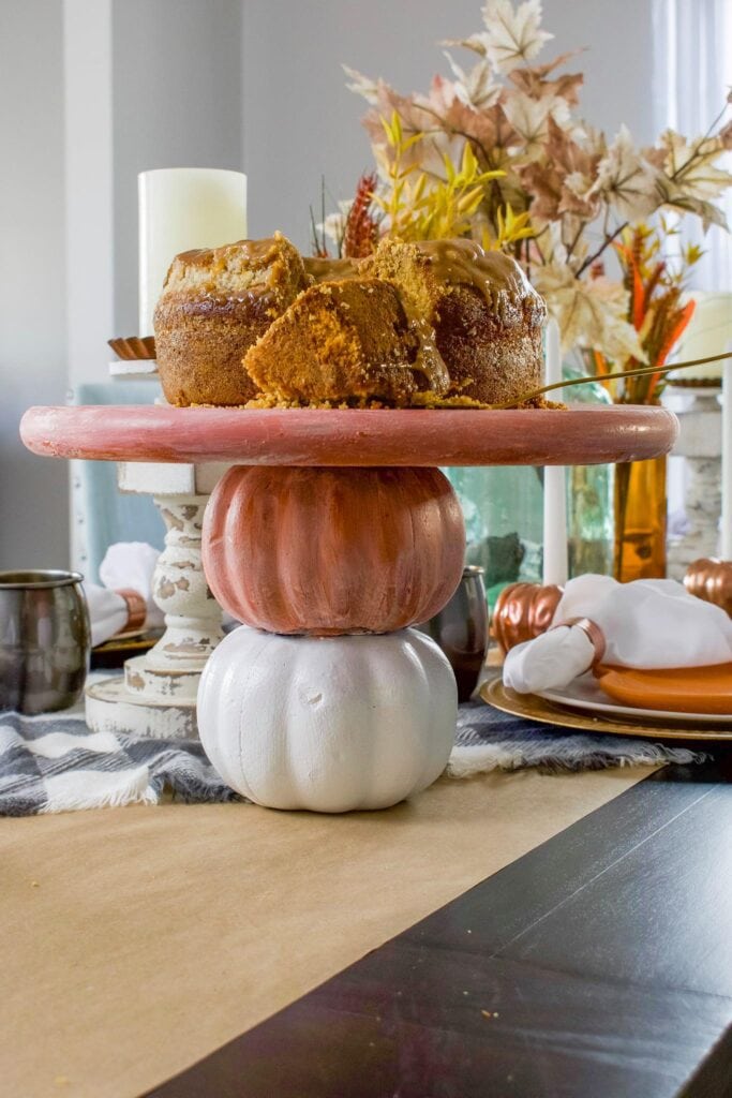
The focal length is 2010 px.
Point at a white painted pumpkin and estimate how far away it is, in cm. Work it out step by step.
Position in the image: (327, 718)
Opposite edges: (197, 716), (454, 718)
Apparent size = sqrt((454 - 197)^2 + (718 - 716)^2) = 257 px
Actual size ≈ 15.1 cm
Depth = focal length * actual size / apparent size = 2010 * 15.1 / 257 = 118.1 cm
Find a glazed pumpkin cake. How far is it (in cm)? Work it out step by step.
Position in the image: (349, 327)
Opposite edges: (158, 327), (543, 321)
Apparent size = sqrt((543 - 158)^2 + (327 - 321)^2) = 385 px
Actual size ≈ 22.5 cm
Depth = focal length * actual size / apparent size = 2010 * 22.5 / 385 = 117.5 cm
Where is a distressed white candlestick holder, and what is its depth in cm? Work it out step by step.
Position in the image: (182, 607)
Opposite edges: (149, 735), (189, 466)
Apparent size = sqrt((189 - 149)^2 + (735 - 466)^2) = 272 px
Actual size ≈ 19.2 cm
Depth = focal length * actual size / apparent size = 2010 * 19.2 / 272 = 141.9 cm
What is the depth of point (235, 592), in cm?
120.2
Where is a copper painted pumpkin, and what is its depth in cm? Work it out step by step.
Position in the image: (332, 547)
Opposite edges: (203, 547), (462, 547)
Apparent size = 462 - 203 = 259 px
Actual size ≈ 15.3 cm
Depth = focal length * actual size / apparent size = 2010 * 15.3 / 259 = 118.7 cm
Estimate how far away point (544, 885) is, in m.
1.065
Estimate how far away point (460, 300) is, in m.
1.171
